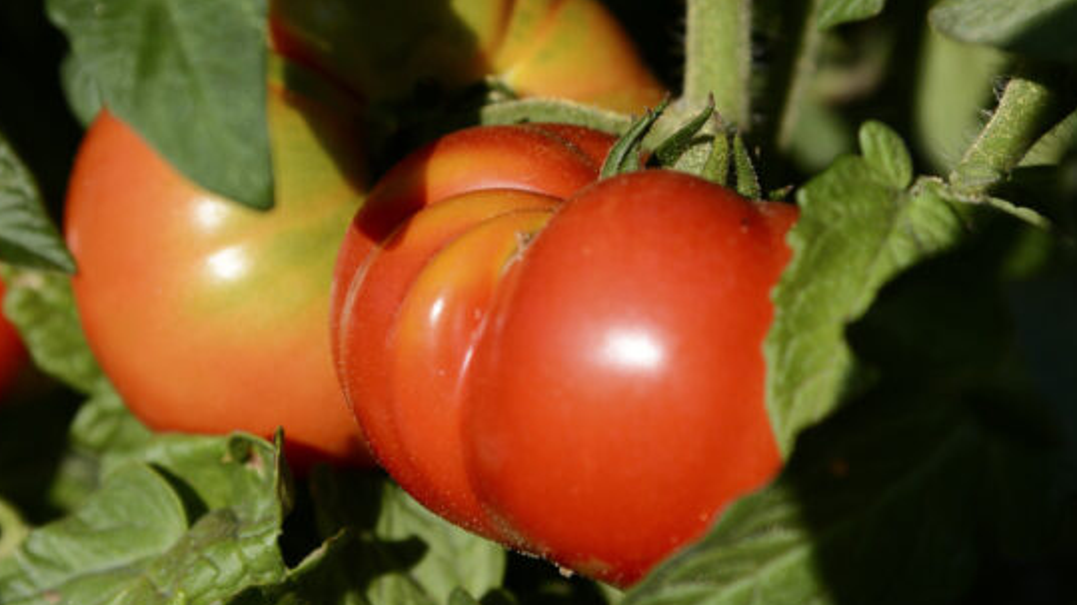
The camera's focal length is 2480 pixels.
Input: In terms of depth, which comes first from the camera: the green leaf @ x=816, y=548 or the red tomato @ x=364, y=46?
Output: The green leaf
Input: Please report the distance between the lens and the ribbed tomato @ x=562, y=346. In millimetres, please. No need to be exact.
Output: 364 mm
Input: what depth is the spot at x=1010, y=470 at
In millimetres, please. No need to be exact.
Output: 350 mm
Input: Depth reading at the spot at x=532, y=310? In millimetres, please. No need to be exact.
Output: 369 mm
